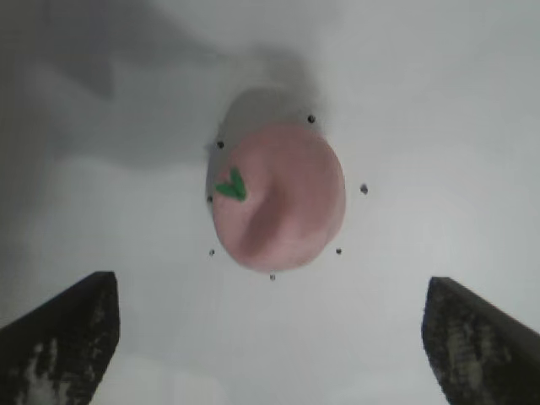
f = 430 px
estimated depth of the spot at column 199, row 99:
20cm
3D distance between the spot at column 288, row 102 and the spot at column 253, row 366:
13cm
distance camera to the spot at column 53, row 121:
21cm
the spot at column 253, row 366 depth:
22cm
